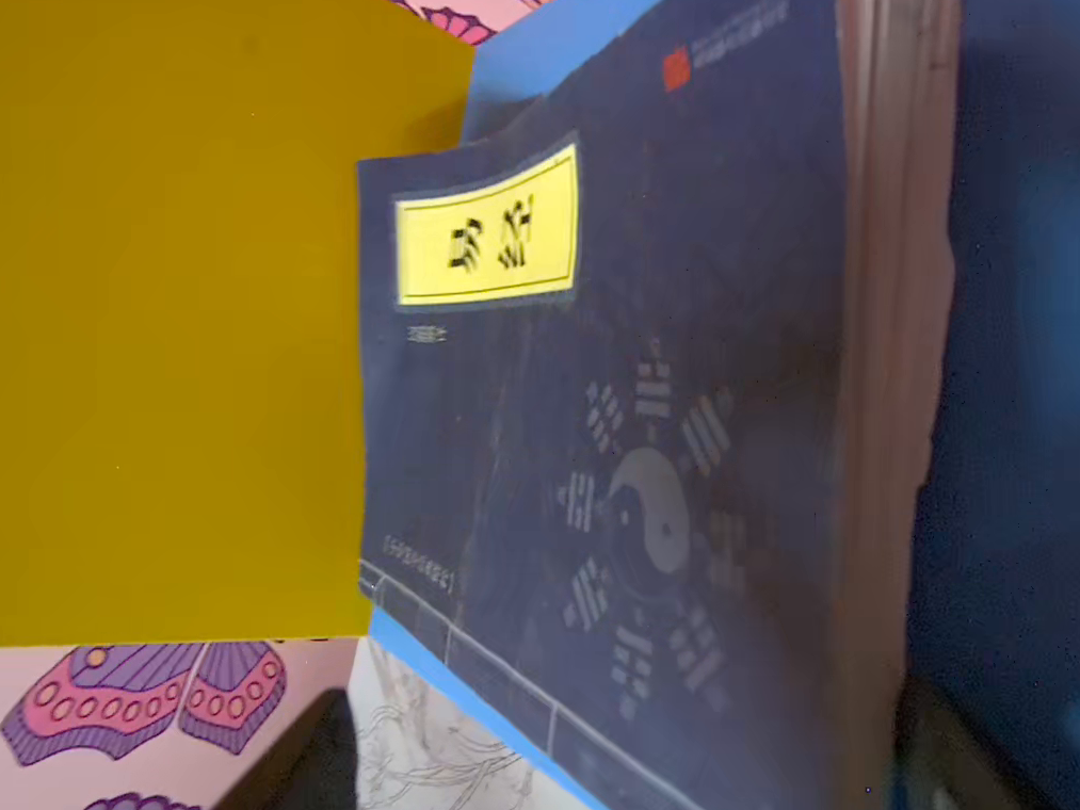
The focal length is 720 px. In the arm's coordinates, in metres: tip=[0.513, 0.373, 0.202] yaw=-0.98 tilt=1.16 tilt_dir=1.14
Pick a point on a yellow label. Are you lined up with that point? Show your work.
Yellow label: pixel (490, 235)
Where the gripper would land if lowered straight down: (725, 722)
Error right in the image ≈ -0.058 m
Error up in the image ≈ 0.100 m
Image right, in the arm's axes = (cos(yaw), sin(yaw)) = (cos(-0.98), sin(-0.98)) = (0.557, -0.830)
Image up, in the arm's axes = (-sin(yaw), cos(yaw)) = (0.830, 0.557)
Move = error right × image right + error up × image up = -0.058 × (0.557, -0.830) + 0.100 × (0.830, 0.557) = (0.051, 0.104) m
New position = tip + move = (0.513, 0.373) + (0.051, 0.104) = (0.564, 0.477) m
Length of the move = √(0.051² + 0.104²) = 0.116 m
Lined up (within 0.02 m)? 0.116 ≥ 0.02, so no
